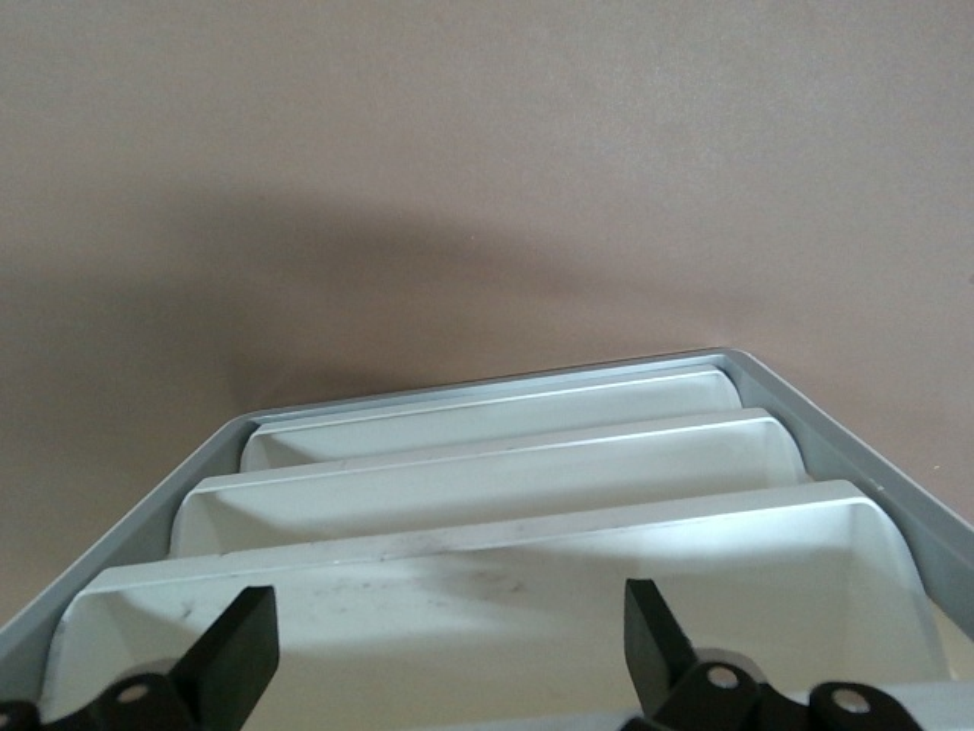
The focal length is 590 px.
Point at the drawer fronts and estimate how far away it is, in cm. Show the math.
Position in the image: (449, 631)
Endpoints: (49, 657), (918, 577)
Span in the image = sqrt((918 - 49)^2 + (657 - 577)^2) = 873 px
Actual span ≈ 25.2 cm
Depth = focal length * actual span / span in the image = 590 * 25.2 / 873 = 17.0 cm
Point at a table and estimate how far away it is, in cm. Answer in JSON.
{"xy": [487, 290], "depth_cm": 30.6}
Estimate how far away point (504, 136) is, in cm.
28.0
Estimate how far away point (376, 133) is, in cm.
28.0
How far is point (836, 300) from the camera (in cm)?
30.5
